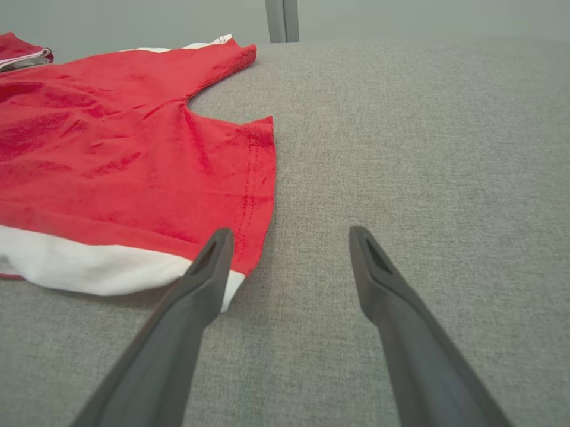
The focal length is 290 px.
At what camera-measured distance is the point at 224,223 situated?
157mm

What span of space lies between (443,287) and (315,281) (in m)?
0.058

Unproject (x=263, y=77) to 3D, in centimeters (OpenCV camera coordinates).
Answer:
(-2.0, -13.1, 27.8)

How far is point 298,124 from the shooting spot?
21.8 cm

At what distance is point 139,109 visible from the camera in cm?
22.1

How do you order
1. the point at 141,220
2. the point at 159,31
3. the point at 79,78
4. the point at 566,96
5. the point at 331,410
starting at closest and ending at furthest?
the point at 331,410, the point at 141,220, the point at 566,96, the point at 79,78, the point at 159,31

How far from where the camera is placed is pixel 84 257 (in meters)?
0.138

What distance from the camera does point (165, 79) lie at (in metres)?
0.267

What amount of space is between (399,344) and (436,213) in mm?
111

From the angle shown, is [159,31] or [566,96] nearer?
[566,96]

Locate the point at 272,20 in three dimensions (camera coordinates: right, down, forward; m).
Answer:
(-0.027, -0.426, 0.630)

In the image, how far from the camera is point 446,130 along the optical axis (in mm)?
201

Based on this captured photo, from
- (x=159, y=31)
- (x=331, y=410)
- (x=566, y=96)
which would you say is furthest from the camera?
(x=159, y=31)

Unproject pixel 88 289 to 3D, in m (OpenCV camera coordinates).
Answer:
(-0.094, 0.037, 0.136)

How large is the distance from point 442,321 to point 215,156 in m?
0.154

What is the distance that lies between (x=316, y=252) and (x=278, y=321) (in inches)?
1.54

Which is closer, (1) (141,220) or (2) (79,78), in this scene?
(1) (141,220)

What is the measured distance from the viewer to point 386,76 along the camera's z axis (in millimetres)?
261

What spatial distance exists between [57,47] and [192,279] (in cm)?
94.9

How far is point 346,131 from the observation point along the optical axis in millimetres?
208

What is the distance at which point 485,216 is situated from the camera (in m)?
0.154

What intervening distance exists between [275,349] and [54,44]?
0.957 metres

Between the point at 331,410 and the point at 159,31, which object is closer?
the point at 331,410
